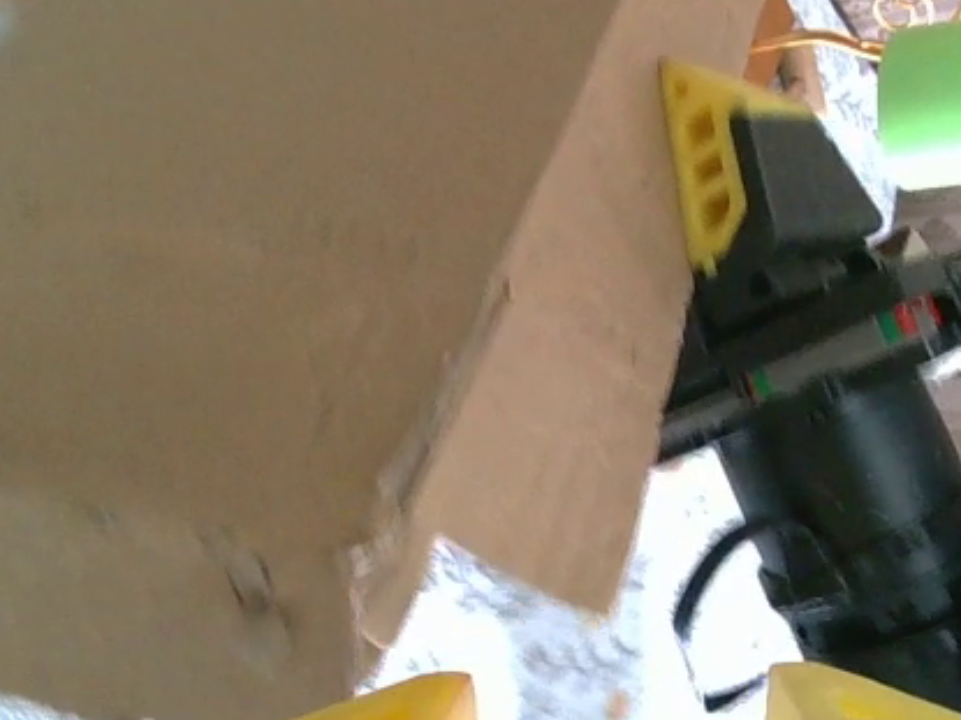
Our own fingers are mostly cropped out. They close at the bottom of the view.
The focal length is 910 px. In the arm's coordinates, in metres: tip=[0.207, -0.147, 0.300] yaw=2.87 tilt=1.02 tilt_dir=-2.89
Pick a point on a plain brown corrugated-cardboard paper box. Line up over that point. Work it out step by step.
Plain brown corrugated-cardboard paper box: at (279, 265)
Spot straight below the gripper: (201, 600)
Error right in the picture ≈ 0.029 m
Error up in the picture ≈ 0.058 m
Picture right, in the arm's axes = (cos(yaw), sin(yaw)) = (cos(2.87), sin(2.87)) = (-0.963, 0.268)
Picture up, in the arm's axes = (-sin(yaw), cos(yaw)) = (-0.268, -0.963)
Move = error right × picture right + error up × picture up = 0.029 × (-0.963, 0.268) + 0.058 × (-0.268, -0.963) = (-0.043, -0.048) m
Target = tip + move = (0.207, -0.147) + (-0.043, -0.048) = (0.164, -0.195) m
Distance to move = √((-0.043)² + (-0.048)²) = 0.064 m
Lined up before the move (within 0.02 m)? 0.064 ≥ 0.02, so no
